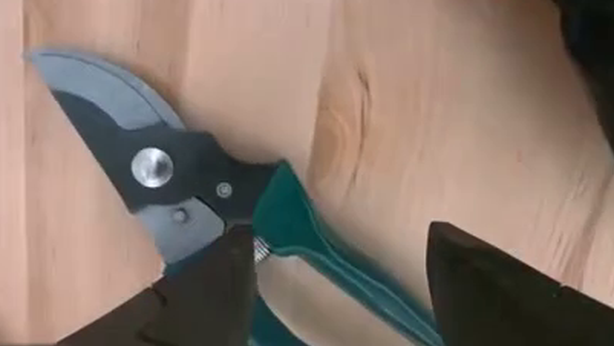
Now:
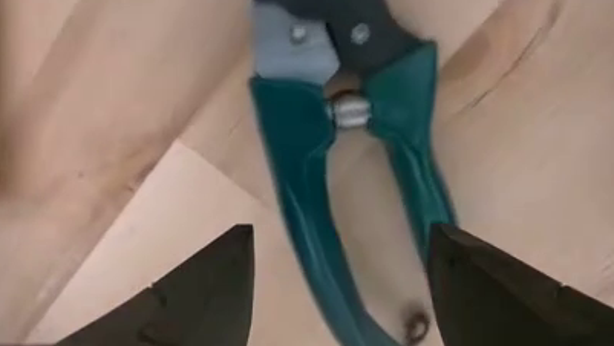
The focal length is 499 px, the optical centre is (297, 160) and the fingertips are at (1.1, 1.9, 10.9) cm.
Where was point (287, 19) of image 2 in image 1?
[164, 210]
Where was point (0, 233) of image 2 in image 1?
out of view
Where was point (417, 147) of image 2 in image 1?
[323, 248]
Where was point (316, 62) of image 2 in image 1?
[205, 227]
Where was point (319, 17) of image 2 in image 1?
[187, 196]
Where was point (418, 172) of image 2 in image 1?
[339, 268]
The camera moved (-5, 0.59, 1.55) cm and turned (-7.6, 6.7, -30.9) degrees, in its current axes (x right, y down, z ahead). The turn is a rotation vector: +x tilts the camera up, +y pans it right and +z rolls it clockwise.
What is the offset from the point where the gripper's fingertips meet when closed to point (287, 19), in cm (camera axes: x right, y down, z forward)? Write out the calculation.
Match in image 1: (164, 210)
Lens distortion: small
Corrected for the turn = (164, 210) rotated by (7.6, -6.7, 30.9) degrees = (112, 53)
Shift in x = 112 - 287 = -175 px
Pixels from centre = 112 - 297 = -185 px
Depth = (focal length * move right - pixels from centre * move ahead) / shift = (499 * (-5) - (-185) * 1.55) / (-175) = (-2495 - (-286.75)) / (-175) = -2208.25 / (-175) = 12.6 cm
Right of the camera = (x - centre x) * depth / focal length = (287 - 297) * 12.6 / 499 = -0.3 cm
Down from the camera = (y - centre y) * depth / focal length = (19 - 160) * 12.6 / 499 = -3.6 cm
Offset = (right, down, depth) - fingertips = (-0.3, -3.6, 12.6) - (1.1, 1.9, 10.9) = (-1.4, -5.5, 1.7) cm
Between the fingers? no
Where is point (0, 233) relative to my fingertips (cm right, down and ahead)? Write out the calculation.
Match in image 1: out of view, so can't triangulate
Estimated depth: about 17.1 cm
Right of the camera = (x - centre x) * depth / focal length = (0 - 297) * 17.1 / 499 = -10.2 cm
Down from the camera = (y - centre y) * depth / focal length = (233 - 160) * 17.1 / 499 = 2.5 cm
Offset = (right, down, depth) - fingertips = (-10.2, 2.5, 17.1) - (1.1, 1.9, 10.9) = (-11.3, 0.6, 6.2) cm
Between the fingers? no
